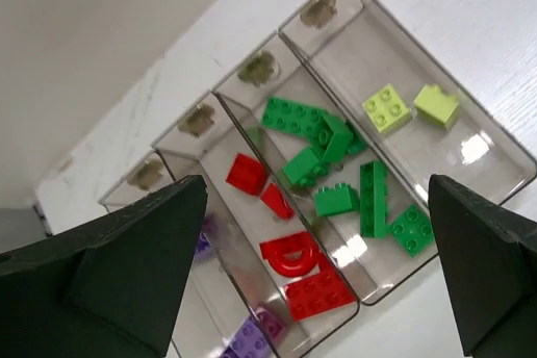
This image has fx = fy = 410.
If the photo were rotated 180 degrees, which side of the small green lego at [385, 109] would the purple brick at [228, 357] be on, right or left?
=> right
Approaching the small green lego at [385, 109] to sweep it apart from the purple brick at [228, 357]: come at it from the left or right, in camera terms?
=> left
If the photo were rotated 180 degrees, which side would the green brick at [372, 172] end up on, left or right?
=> left
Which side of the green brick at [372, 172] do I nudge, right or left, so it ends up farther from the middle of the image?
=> left
